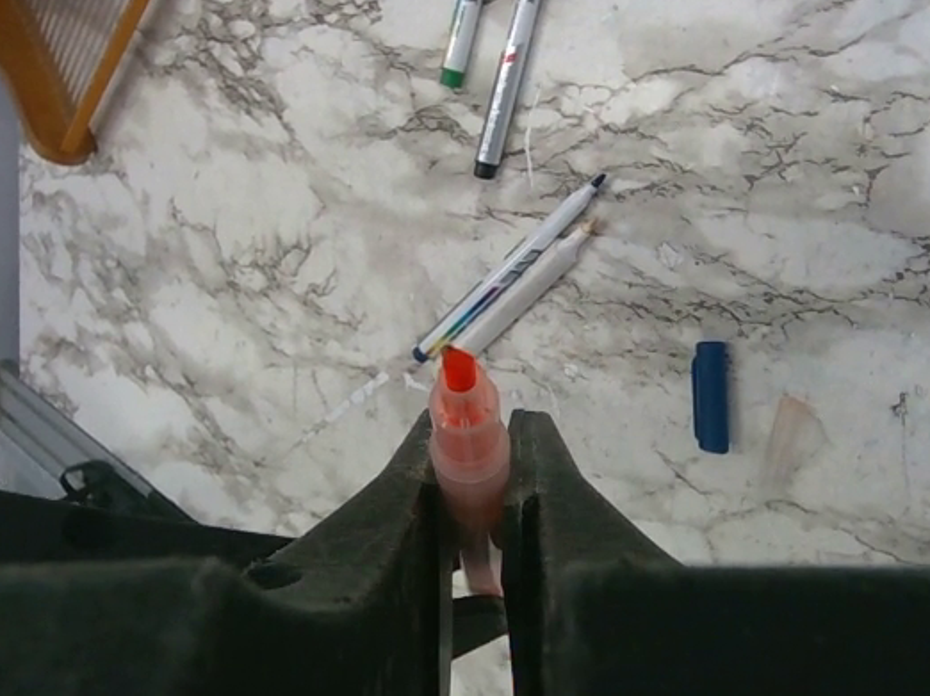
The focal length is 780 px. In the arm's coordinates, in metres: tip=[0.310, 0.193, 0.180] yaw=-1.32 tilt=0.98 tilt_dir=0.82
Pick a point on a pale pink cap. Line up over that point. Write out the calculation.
Pale pink cap: at (790, 431)
Spot straight below the gripper: (785, 339)
Offset right in the picture ≈ 0.003 m
Offset up in the picture ≈ -0.034 m
Picture right, in the arm's axes = (cos(yaw), sin(yaw)) = (cos(-1.32), sin(-1.32)) = (0.248, -0.969)
Picture up, in the arm's axes = (-sin(yaw), cos(yaw)) = (0.969, 0.248)
Move = offset right · picture right + offset up · picture up = 0.003 · (0.248, -0.969) + (-0.034) · (0.969, 0.248) = (-0.032, -0.011) m
New position = tip + move = (0.310, 0.193) + (-0.032, -0.011) = (0.278, 0.182) m
Distance to move = √((-0.032)² + (-0.011)²) = 0.034 m
Already lined up (within 0.02 m)? 0.034 ≥ 0.02, so no
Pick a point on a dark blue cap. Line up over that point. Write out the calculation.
Dark blue cap: at (711, 396)
Spot straight below the gripper: (785, 339)
Offset right in the picture ≈ -0.024 m
Offset up in the picture ≈ -0.022 m
Picture right, in the arm's axes = (cos(yaw), sin(yaw)) = (cos(-1.32), sin(-1.32)) = (0.248, -0.969)
Picture up, in the arm's axes = (-sin(yaw), cos(yaw)) = (0.969, 0.248)
Move = offset right · picture right + offset up · picture up = -0.024 · (0.248, -0.969) + (-0.022) · (0.969, 0.248) = (-0.027, 0.018) m
New position = tip + move = (0.310, 0.193) + (-0.027, 0.018) = (0.283, 0.211) m
Distance to move = √((-0.027)² + 0.018²) = 0.032 m
Already lined up (within 0.02 m)? 0.032 ≥ 0.02, so no
